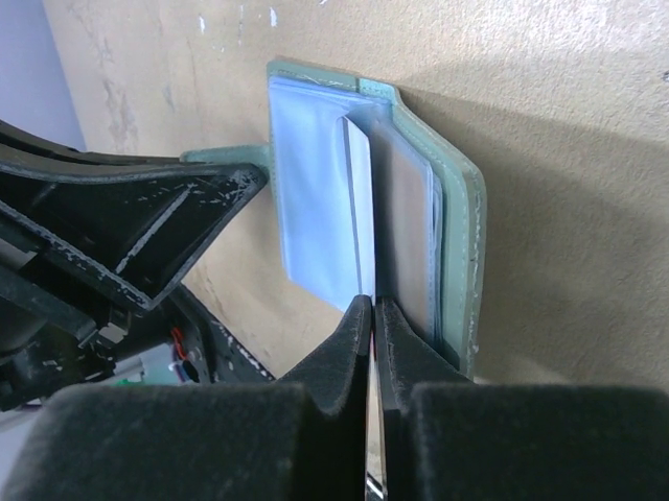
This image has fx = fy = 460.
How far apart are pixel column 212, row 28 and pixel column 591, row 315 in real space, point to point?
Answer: approximately 21.8 centimeters
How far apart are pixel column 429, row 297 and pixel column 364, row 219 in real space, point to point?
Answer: approximately 4.2 centimeters
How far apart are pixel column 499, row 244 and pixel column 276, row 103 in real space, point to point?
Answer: approximately 11.3 centimeters
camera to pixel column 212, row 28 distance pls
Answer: approximately 23.5 centimeters
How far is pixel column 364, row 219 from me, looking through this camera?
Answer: approximately 16.3 centimeters
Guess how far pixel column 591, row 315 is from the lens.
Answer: approximately 11.6 centimeters
